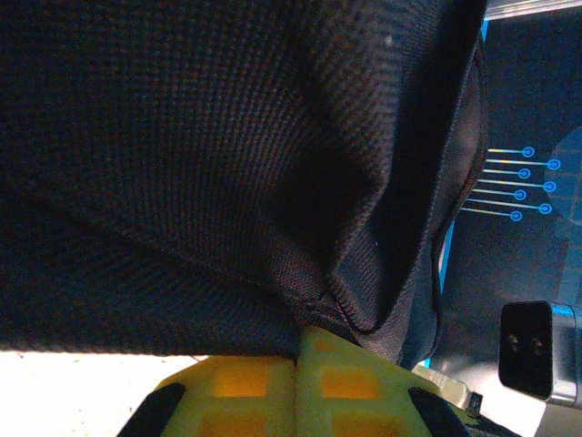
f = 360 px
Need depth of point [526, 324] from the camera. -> approximately 16.8 cm
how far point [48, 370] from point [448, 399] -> approximately 51.4 cm
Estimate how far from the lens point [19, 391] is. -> approximately 13.4 cm
